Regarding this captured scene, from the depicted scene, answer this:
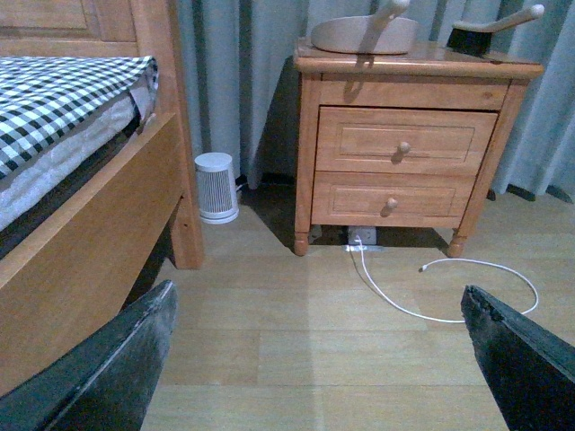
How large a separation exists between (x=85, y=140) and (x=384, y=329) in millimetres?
649

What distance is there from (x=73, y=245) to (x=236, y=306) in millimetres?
485

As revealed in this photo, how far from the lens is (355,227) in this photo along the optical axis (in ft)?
3.38

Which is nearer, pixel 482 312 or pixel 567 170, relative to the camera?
pixel 482 312

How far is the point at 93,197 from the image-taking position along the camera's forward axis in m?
0.40

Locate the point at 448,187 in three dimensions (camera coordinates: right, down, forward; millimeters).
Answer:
(382, -79, 844)

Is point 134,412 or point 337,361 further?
point 337,361

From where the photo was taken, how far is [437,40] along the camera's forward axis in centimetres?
97.7

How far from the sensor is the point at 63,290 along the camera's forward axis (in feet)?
1.12

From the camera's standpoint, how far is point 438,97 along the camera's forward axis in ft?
2.39

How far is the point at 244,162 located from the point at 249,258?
16.64 inches

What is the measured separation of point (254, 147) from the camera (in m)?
1.20

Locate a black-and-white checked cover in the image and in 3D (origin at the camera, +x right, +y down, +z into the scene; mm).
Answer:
(62, 99), at (-246, -133, 389)

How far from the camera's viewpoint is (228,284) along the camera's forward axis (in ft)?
2.84

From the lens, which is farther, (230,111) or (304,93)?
(230,111)

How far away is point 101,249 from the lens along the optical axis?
16.32 inches

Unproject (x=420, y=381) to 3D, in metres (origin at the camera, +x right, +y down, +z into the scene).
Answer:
(0.244, 0.295, 0.655)

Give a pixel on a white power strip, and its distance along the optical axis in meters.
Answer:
(362, 239), 1.020 meters

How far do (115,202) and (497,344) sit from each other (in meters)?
0.45
